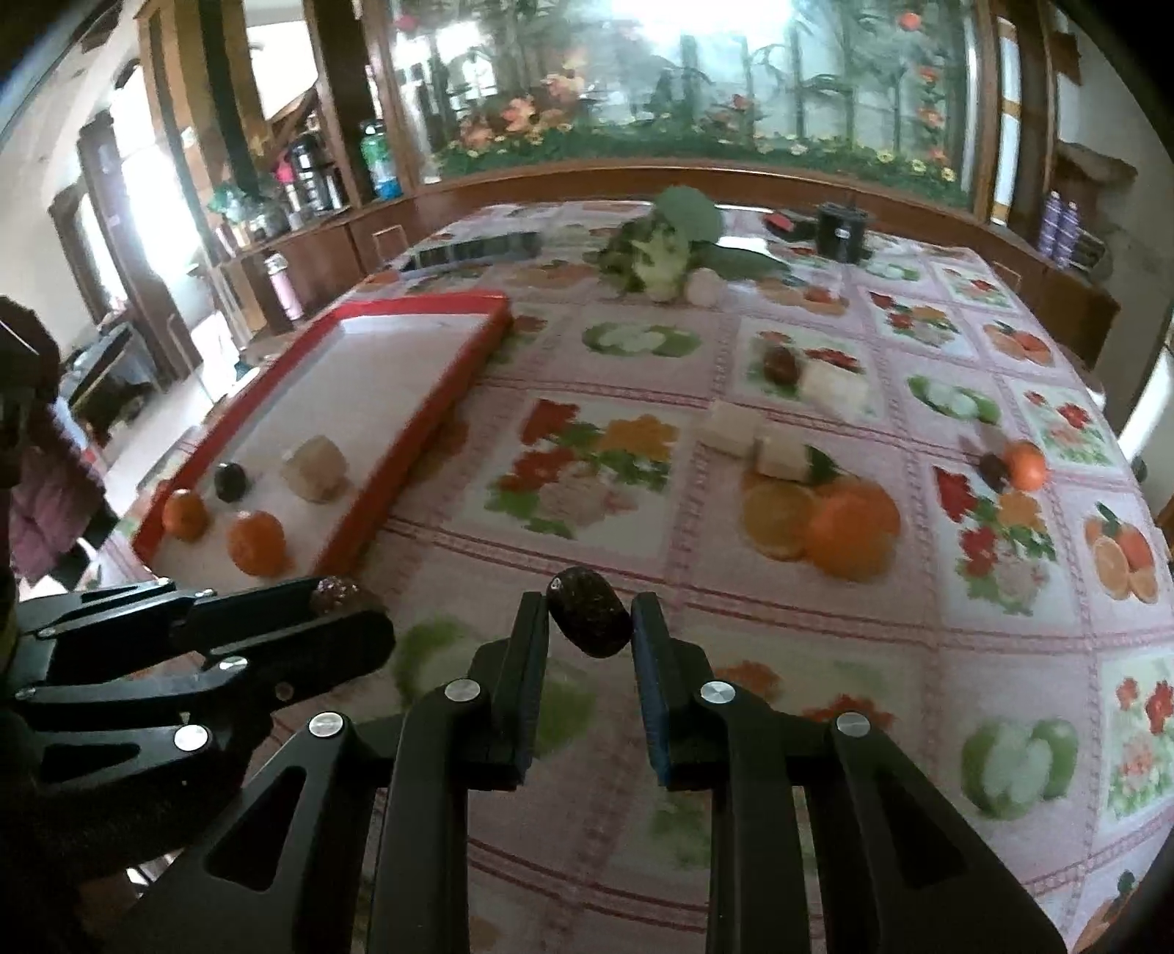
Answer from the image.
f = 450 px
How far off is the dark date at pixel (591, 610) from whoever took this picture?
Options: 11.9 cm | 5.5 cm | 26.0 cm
11.9 cm
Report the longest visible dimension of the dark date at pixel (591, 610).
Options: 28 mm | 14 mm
28 mm
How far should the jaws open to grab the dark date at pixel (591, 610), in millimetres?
19 mm.
